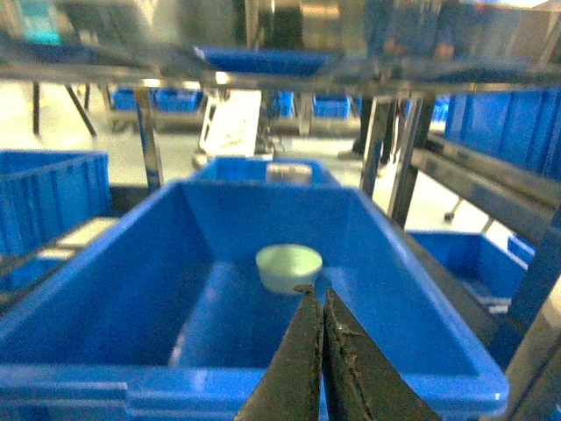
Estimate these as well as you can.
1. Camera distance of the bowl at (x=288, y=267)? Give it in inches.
Around 26.8 in
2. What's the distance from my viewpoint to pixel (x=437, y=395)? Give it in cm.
Around 21.0 cm
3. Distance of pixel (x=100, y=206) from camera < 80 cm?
Nope
